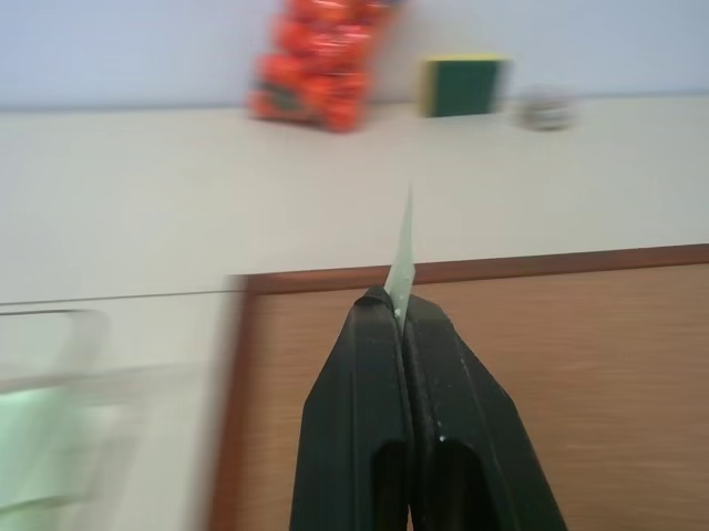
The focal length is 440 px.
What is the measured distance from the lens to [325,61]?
0.460 metres

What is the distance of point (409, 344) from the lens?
2.96 inches

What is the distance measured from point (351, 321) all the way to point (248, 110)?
20.31 inches

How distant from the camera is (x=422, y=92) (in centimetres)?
51.3

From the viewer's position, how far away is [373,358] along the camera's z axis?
70mm

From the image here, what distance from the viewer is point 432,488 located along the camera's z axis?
0.059 m

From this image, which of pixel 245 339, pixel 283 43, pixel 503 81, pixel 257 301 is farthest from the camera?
pixel 503 81

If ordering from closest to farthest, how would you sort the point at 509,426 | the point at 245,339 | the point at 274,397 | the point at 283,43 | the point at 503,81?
the point at 509,426
the point at 274,397
the point at 245,339
the point at 283,43
the point at 503,81

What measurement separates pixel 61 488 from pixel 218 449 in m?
0.061

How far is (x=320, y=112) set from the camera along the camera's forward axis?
18.50 inches

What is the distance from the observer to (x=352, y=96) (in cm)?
47.3

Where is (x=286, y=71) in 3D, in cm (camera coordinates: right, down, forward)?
(-7.4, -20.8, 46.0)

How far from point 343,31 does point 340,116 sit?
8.7 centimetres

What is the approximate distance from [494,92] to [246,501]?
519 mm

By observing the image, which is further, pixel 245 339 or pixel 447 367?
pixel 245 339

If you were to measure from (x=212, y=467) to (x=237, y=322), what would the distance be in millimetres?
79

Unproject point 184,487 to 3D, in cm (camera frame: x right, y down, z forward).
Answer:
(-6.5, 8.4, 16.3)

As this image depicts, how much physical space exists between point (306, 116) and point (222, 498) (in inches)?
16.26

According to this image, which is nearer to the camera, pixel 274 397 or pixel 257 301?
pixel 274 397

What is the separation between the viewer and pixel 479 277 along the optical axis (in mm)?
257

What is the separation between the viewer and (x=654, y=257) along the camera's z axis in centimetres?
27.5

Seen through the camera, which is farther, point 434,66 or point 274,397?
point 434,66

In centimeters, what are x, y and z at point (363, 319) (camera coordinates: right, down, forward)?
(0.2, 1.0, 8.2)
